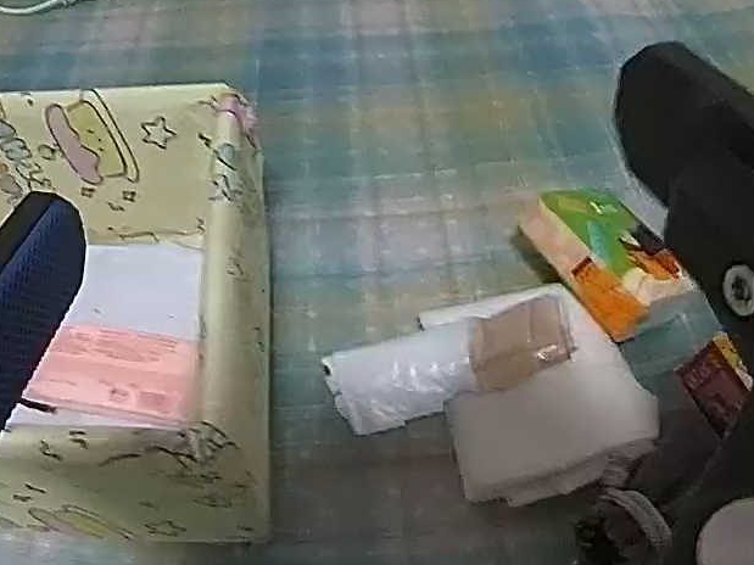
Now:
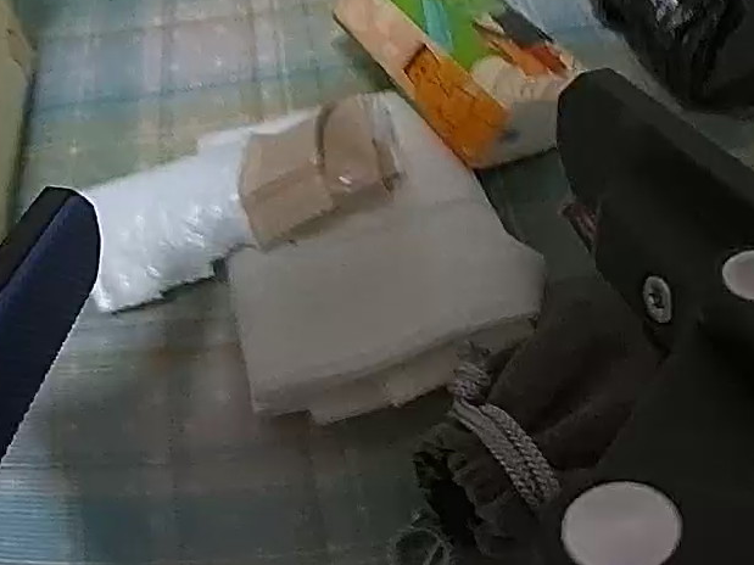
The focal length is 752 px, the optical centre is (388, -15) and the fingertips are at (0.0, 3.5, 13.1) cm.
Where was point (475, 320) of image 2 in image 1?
[620, 440]
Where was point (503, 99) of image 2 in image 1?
[642, 298]
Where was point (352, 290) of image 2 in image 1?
[541, 421]
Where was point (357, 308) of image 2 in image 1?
[545, 432]
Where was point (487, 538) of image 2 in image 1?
out of view
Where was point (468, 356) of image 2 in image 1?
[616, 461]
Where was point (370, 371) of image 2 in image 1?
[550, 472]
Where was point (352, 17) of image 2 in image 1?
[534, 232]
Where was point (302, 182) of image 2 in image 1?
[519, 355]
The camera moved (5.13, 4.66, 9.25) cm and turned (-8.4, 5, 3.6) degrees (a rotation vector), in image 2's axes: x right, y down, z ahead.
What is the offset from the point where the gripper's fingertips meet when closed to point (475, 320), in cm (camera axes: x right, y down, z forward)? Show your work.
In image 1: (620, 440)
Lens distortion: too large to triangulate
Depth ≈ 15.9 cm
Right of the camera ≈ 2.0 cm
Down from the camera ≈ 7.7 cm
Offset = (right, down, depth) − fingertips = (2.0, 7.7, 15.9) − (0.0, 3.5, 13.1) = (2.0, 4.2, 2.8) cm
Would closing now pinch that exact spot? no
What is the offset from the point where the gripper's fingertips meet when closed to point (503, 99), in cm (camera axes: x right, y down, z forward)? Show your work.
In image 1: (642, 298)
Lens distortion: too large to triangulate
Depth ≈ 19.5 cm
Right of the camera = (x − centre x) × depth / focal length = (503 − 388) × 19.5 / 752 = 3.0 cm
Down from the camera = (y − centre y) × depth / focal length = (99 − (-15)) × 19.5 / 752 = 3.0 cm
Offset = (right, down, depth) − fingertips = (3.0, 3.0, 19.5) − (0.0, 3.5, 13.1) = (3.0, -0.5, 6.4) cm
Would closing now pinch that exact spot? no
